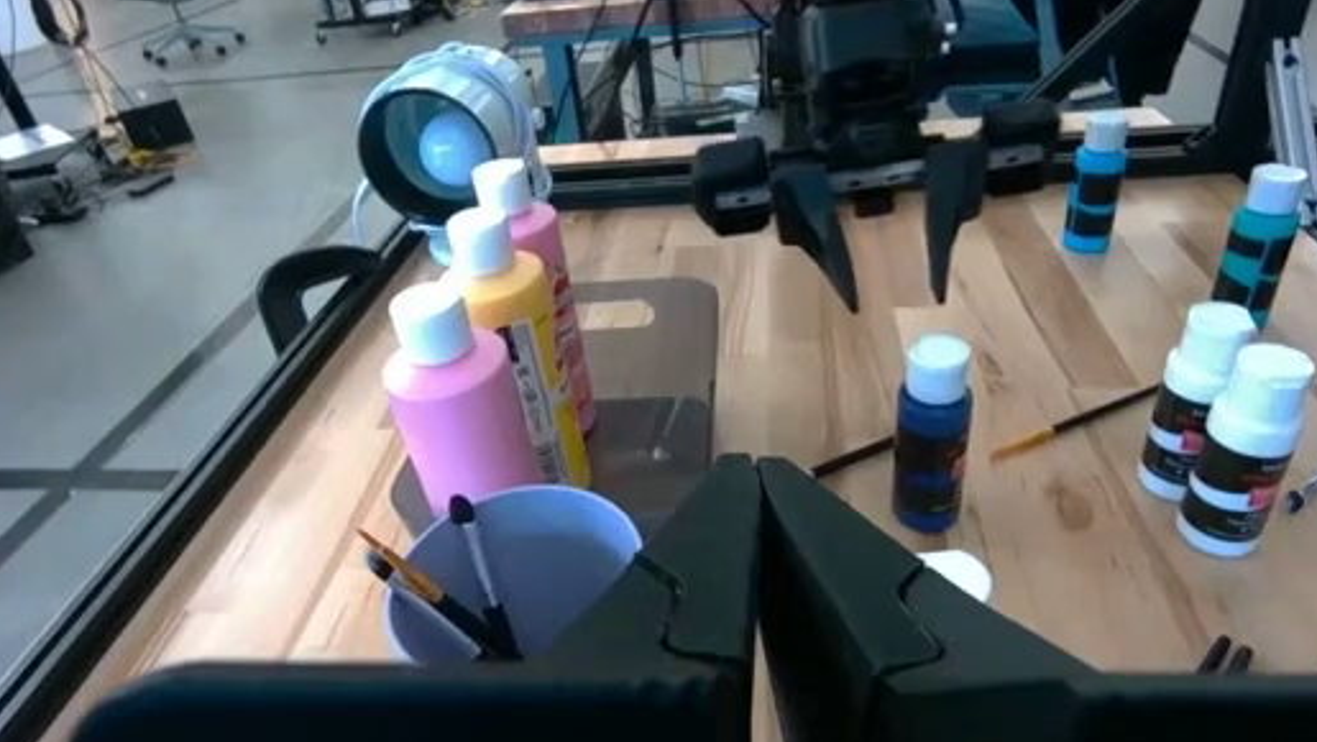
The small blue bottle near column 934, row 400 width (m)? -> 0.031
